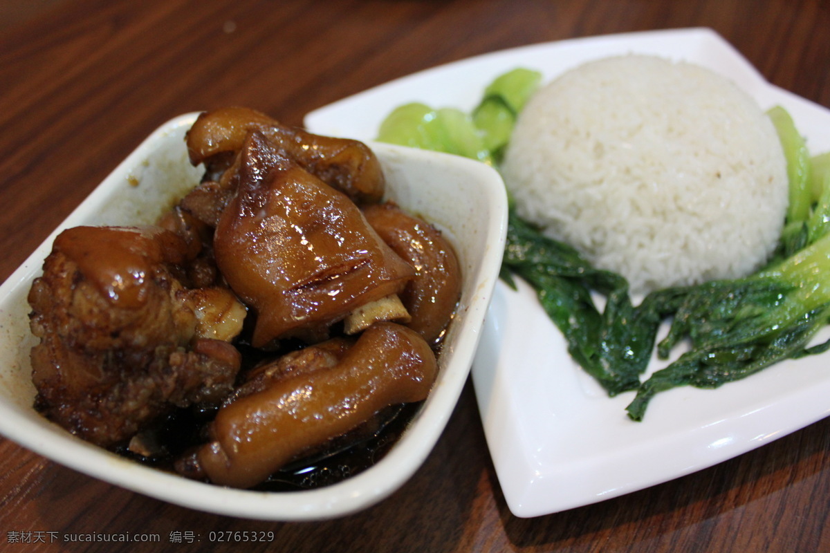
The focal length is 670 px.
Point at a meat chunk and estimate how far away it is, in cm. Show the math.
Location: (310, 402)
Endpoints: (183, 472), (425, 342)
Size in pixels = sqrt((425 - 183)^2 + (472 - 342)^2) = 275 px
Physical size: about 6.0 cm
Depth = focal length * physical size / size in pixels = 670 * 6.0 / 275 = 14.6 cm
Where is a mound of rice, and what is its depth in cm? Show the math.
Location: (651, 171)
Endpoints: (514, 129), (784, 214)
Size in pixels = sqrt((784 - 514)^2 + (214 - 129)^2) = 283 px
Physical size: about 11.2 cm
Depth = focal length * physical size / size in pixels = 670 * 11.2 / 283 = 26.5 cm
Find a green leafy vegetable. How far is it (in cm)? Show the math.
Location: (577, 309)
Endpoints: (509, 218), (643, 370)
Size in pixels = sqrt((643 - 509)^2 + (370 - 218)^2) = 203 px
Physical size: about 7.4 cm
Depth = focal length * physical size / size in pixels = 670 * 7.4 / 203 = 24.4 cm
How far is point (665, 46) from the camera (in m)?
0.329
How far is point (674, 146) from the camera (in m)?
0.262
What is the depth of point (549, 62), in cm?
32.8
